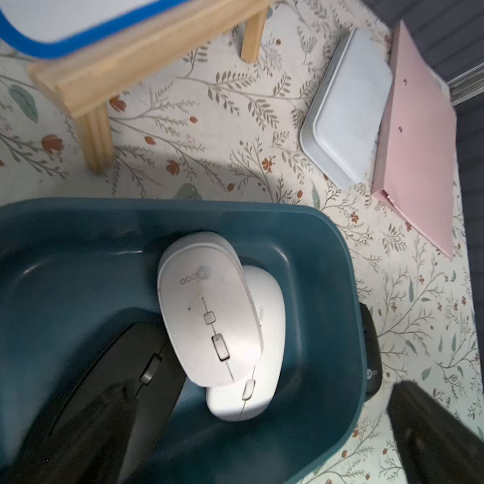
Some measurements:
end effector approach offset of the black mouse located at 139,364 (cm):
5.3
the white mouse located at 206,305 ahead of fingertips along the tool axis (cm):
7.0
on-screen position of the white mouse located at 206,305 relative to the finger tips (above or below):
above
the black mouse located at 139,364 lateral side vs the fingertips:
left
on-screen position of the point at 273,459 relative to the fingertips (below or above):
below
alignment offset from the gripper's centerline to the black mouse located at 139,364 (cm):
left by 7.2, then down by 4.7
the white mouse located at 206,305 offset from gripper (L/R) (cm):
left by 3.2
